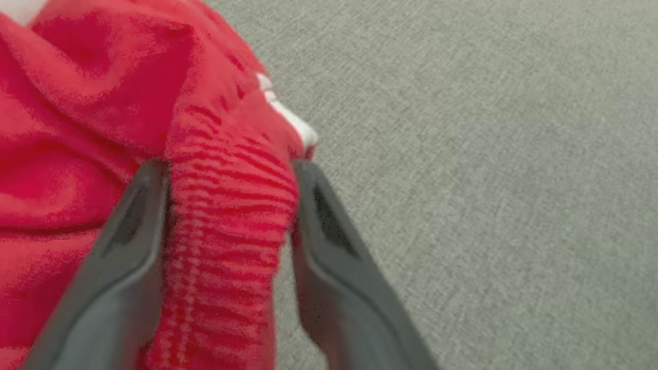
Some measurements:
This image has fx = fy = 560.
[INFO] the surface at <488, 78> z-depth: 270mm
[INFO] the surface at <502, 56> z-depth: 286mm
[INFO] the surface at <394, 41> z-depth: 262mm
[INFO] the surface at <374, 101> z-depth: 230mm
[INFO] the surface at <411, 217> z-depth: 200mm
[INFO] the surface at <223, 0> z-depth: 240mm
